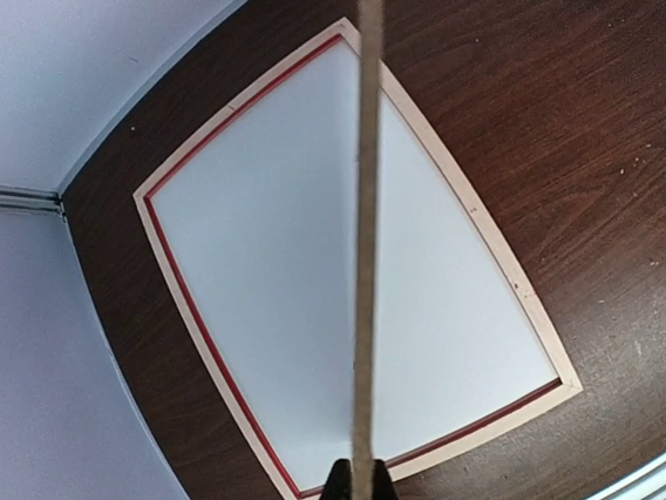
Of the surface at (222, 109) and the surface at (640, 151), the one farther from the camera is the surface at (222, 109).
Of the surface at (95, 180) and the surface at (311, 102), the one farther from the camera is the surface at (95, 180).
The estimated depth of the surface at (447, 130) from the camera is 0.35 metres.
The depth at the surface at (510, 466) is 0.32 metres.
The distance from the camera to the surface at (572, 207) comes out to 0.31 metres.
